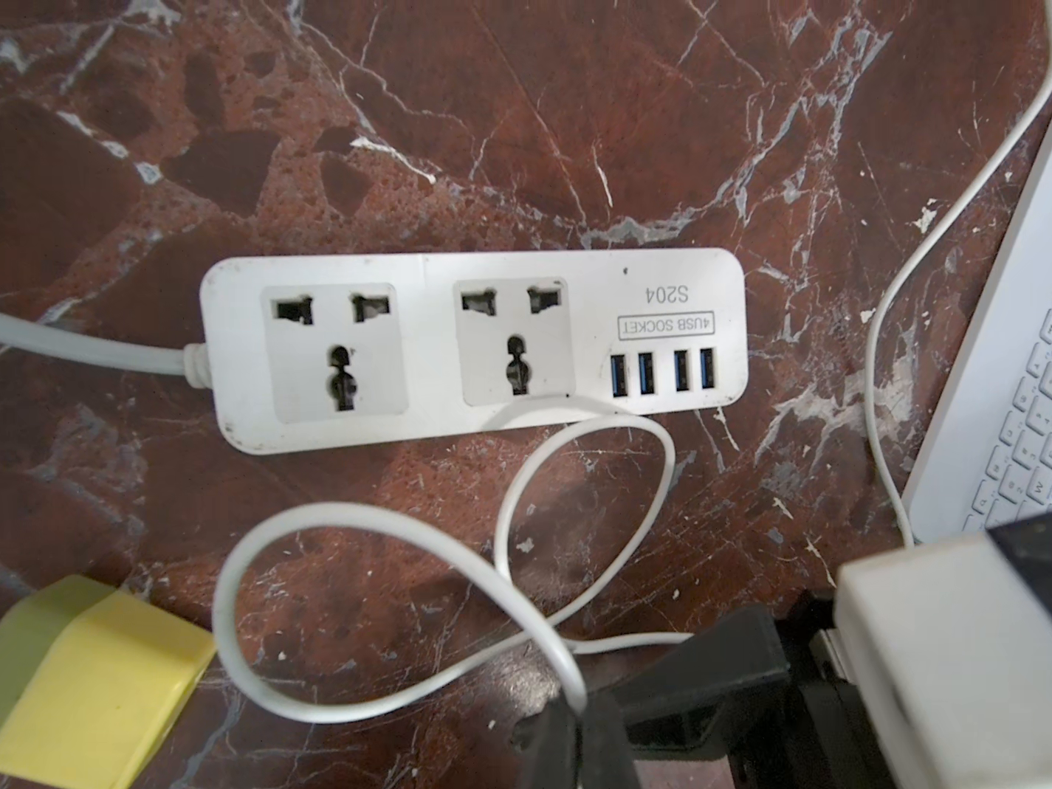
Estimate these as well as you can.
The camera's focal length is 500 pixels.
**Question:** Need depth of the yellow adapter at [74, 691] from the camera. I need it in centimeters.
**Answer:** That's 13.1 cm.

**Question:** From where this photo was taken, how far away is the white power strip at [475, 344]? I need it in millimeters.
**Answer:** Close to 145 mm.

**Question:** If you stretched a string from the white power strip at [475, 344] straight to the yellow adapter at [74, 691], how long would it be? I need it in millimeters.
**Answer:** The distance is about 136 mm.

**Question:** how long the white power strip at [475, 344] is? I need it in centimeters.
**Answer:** Roughly 15.7 cm at its longest.

